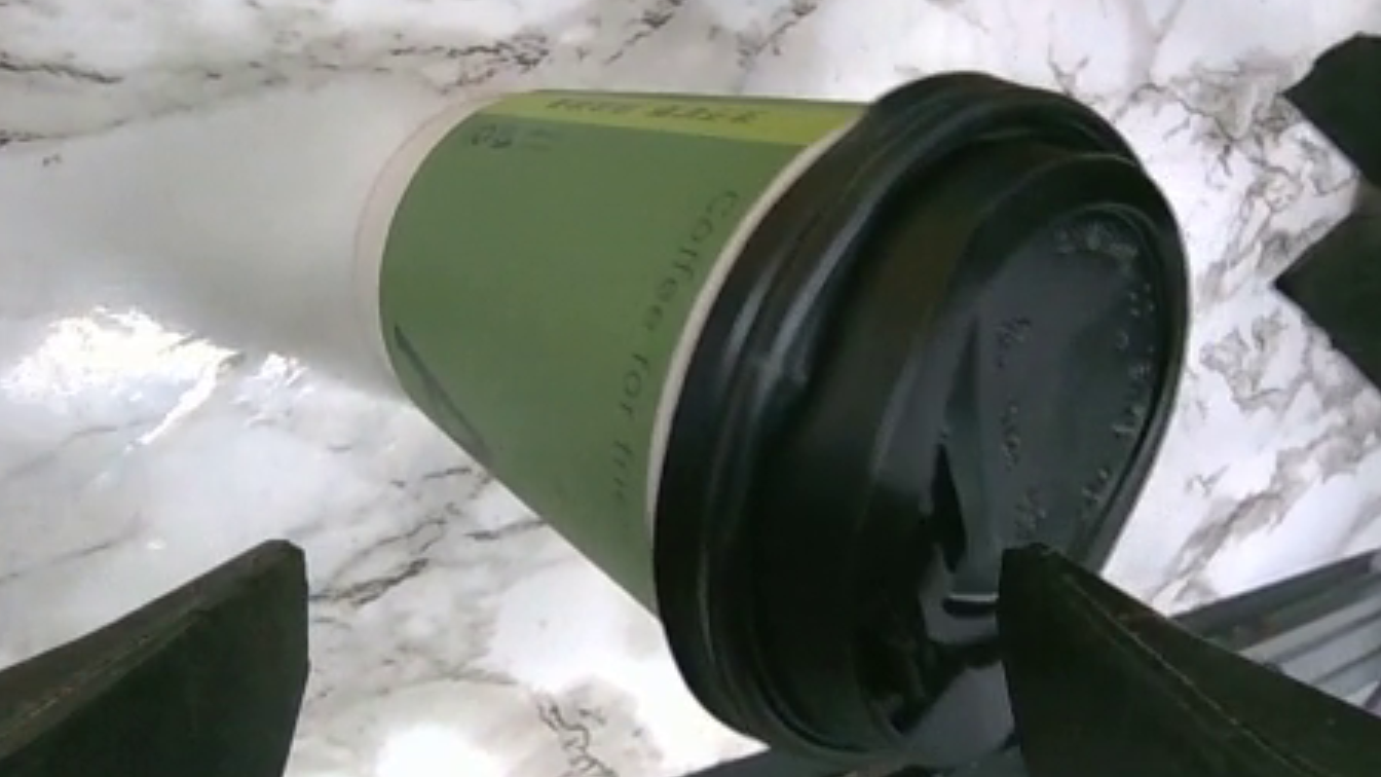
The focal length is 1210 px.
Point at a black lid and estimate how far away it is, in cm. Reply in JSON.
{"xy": [932, 383], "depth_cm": 12.8}
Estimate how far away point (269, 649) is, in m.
0.134
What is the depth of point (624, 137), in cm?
16.5
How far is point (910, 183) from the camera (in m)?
0.132
